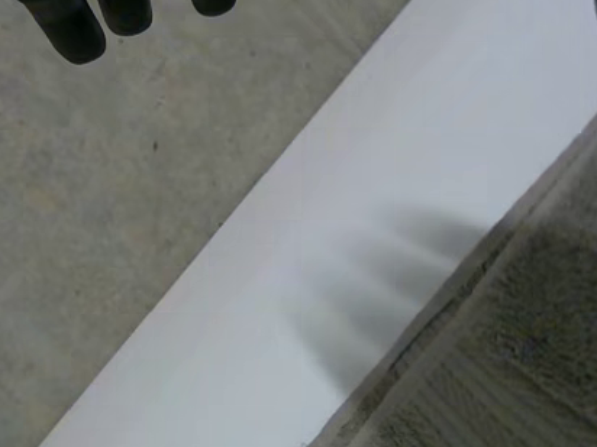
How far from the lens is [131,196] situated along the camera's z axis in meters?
0.544

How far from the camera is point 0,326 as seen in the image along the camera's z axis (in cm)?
53.3

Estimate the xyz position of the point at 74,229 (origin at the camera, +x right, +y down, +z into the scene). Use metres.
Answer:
(-0.210, 0.005, 0.535)

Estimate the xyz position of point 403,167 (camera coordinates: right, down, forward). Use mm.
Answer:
(67, -36, 361)

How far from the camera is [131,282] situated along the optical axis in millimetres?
561

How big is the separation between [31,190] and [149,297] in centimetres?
15.0

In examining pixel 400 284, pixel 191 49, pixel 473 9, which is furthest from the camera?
pixel 191 49

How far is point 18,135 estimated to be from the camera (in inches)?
19.86

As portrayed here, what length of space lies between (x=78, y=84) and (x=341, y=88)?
249 millimetres

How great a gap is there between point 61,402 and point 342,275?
0.373m

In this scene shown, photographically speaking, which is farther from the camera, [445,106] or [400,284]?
[445,106]

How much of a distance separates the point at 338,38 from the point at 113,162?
25.5 centimetres

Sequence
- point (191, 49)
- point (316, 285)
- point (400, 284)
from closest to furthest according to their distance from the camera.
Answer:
1. point (400, 284)
2. point (316, 285)
3. point (191, 49)

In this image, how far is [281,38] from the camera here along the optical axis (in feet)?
1.828

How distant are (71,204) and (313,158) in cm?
23.0

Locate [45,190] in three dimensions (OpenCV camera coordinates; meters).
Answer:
(-0.232, -0.031, 0.520)

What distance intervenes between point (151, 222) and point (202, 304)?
0.123 metres

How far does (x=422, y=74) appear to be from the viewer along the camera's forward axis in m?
0.432

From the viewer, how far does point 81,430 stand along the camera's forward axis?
1.625 feet

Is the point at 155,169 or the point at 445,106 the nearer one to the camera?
the point at 445,106

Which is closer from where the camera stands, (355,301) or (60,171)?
(355,301)

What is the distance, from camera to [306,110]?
0.577 m

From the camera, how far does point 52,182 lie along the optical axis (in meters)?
0.521
